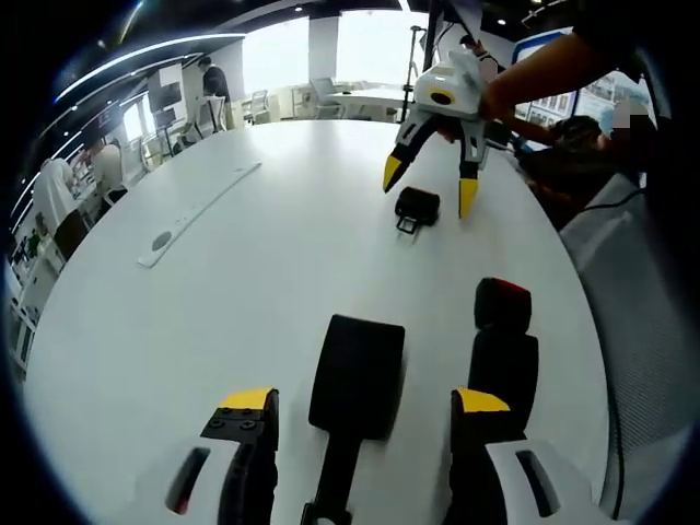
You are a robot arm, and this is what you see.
Q: How far is point (226, 123) from where the picture was taken? (in inches)
A: 87.2
Q: Which one's further back, point (531, 220) or point (186, 345)?
A: point (531, 220)
Q: So how far away from us is point (298, 149) in this picture? (in inches)
A: 16.9
Q: Tell me the distance between point (531, 220) and point (226, 123). (in inches)
A: 137.8
Q: hey which is further back, point (434, 331) or point (307, 241)
A: point (307, 241)
